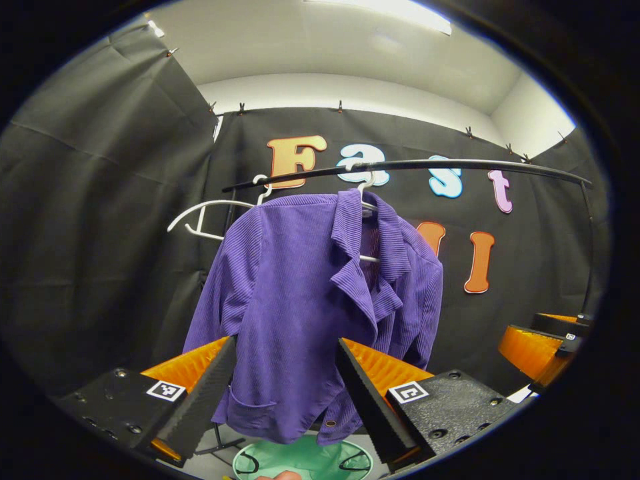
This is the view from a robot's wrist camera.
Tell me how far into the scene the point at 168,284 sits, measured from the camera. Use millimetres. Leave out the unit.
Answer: 683
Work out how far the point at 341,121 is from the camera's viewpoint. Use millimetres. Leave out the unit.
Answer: 965
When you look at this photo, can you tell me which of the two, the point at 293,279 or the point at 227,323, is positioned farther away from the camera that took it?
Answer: point at 293,279
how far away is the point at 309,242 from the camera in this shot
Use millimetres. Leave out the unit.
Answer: 329
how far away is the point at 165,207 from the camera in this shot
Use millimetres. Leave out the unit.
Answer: 652
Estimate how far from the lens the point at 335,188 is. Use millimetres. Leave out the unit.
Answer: 836
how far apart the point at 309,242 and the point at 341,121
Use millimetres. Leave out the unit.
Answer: 965
